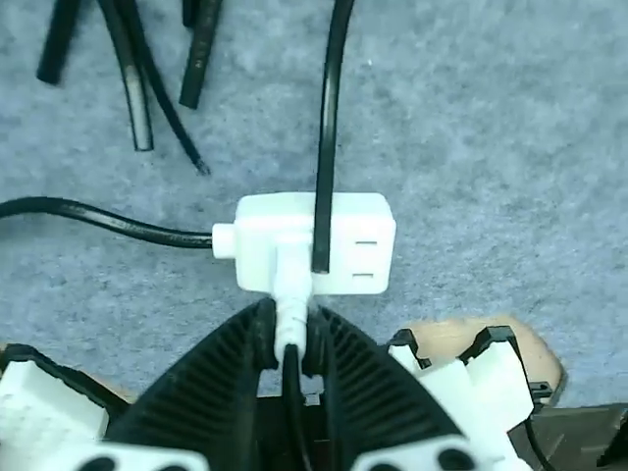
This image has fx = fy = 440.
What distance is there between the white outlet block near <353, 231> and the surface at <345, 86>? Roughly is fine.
5 centimetres
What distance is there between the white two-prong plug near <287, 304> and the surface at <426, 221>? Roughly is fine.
8 centimetres
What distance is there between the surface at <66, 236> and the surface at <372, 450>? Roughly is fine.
14 centimetres
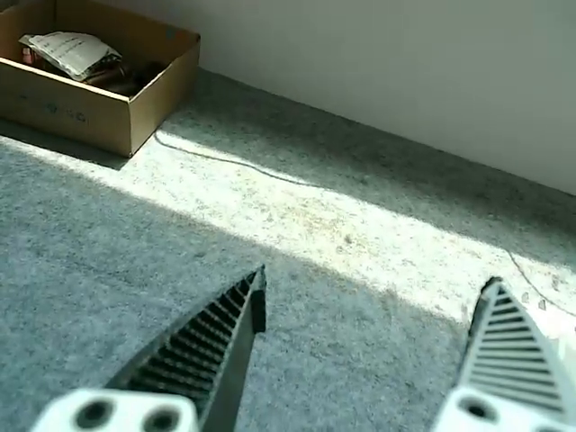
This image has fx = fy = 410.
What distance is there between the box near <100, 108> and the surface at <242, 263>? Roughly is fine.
15 centimetres
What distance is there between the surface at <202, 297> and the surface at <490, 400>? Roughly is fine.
19 centimetres
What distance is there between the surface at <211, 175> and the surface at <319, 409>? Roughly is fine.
19 centimetres
